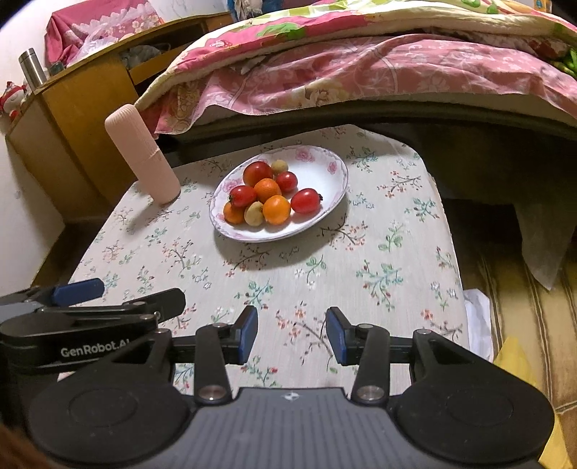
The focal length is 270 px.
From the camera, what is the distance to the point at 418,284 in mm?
229

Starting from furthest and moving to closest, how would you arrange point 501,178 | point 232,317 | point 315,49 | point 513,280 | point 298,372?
point 513,280 > point 501,178 > point 315,49 > point 232,317 > point 298,372

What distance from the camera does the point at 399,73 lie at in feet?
0.916

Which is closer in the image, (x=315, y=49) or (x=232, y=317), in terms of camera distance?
(x=232, y=317)

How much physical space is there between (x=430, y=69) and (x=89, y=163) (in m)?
0.866

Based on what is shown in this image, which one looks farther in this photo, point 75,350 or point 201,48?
point 201,48

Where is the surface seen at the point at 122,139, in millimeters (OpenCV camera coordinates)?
(-253, -165, 318)

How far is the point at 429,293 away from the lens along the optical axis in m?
0.220

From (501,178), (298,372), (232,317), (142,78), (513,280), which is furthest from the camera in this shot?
(142,78)

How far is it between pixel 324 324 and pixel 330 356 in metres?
0.031

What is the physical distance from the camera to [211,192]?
0.414 m

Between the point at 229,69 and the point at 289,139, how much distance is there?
0.150 m

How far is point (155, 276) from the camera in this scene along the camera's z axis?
0.327m

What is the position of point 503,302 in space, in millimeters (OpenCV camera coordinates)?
(440, 109, 421)

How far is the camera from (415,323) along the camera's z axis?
8.19 inches

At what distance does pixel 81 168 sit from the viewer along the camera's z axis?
1.946 feet

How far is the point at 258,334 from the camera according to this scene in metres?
0.245

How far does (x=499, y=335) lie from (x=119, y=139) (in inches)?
29.18

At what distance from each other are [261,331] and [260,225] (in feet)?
0.433

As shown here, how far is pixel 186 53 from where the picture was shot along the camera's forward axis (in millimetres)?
354

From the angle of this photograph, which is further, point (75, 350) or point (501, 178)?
point (501, 178)

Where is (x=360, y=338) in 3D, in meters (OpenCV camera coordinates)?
(0.026, 0.034, 0.097)

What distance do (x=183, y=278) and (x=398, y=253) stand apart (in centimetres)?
25.1
